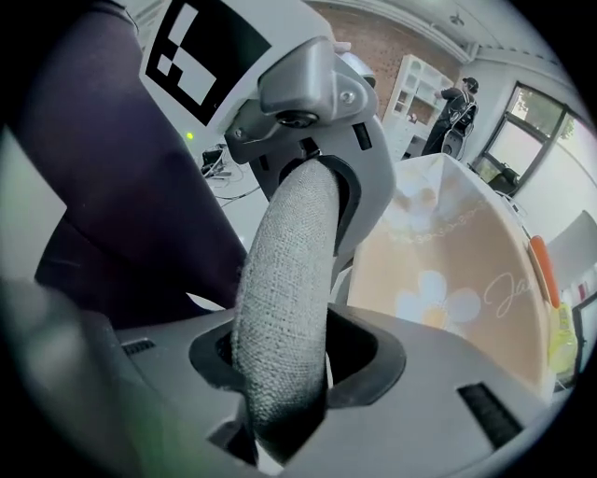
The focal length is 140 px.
Point (x=260, y=169) appears at a camera distance of 11.6 centimeters.
Looking through the camera, point (x=258, y=135) is about 8.8 centimeters away.
Going straight from point (x=319, y=187) to point (x=260, y=231) covers 4.2 centimeters.
The scene depth at point (x=258, y=109) is 6.9 centimeters.
Depth comparison of point (x=411, y=129) and point (x=320, y=215): the farther is point (x=411, y=129).
The camera sees point (x=319, y=187) at a depth of 7.9 centimeters.
